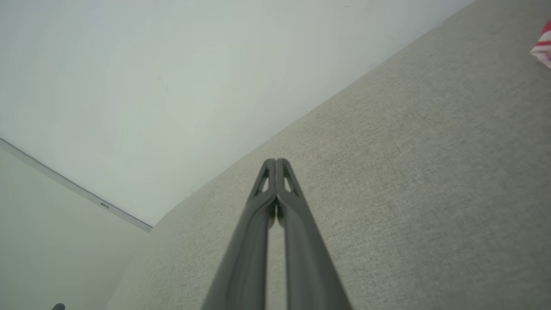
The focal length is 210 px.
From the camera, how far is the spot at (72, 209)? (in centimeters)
85.8 cm.
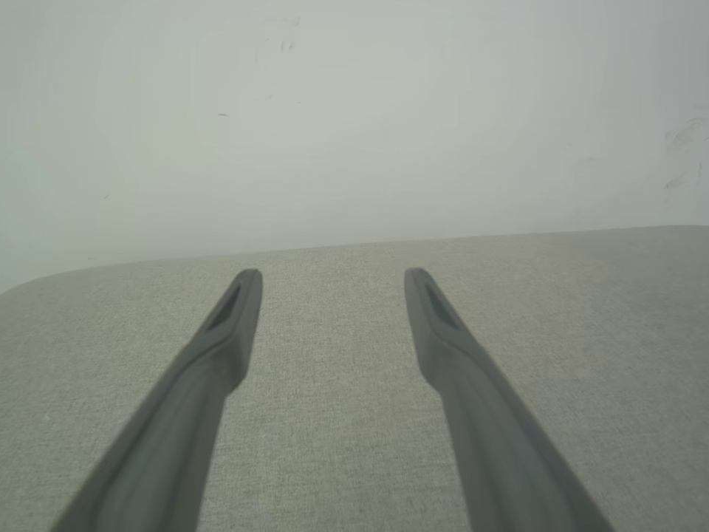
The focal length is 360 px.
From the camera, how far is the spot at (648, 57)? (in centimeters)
58.8 cm.
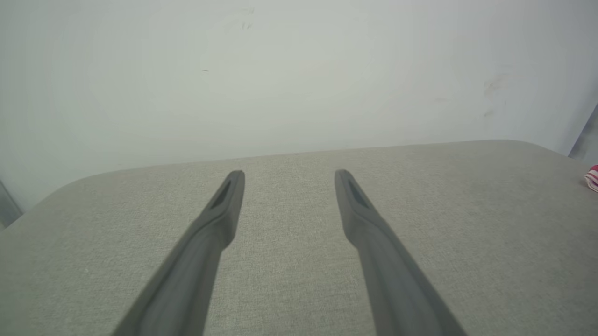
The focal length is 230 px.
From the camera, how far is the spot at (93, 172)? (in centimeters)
60.7 cm.
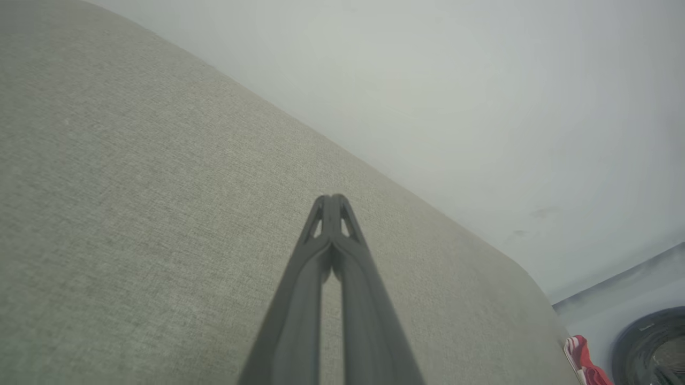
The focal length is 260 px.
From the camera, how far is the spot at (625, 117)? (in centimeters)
59.8 cm.
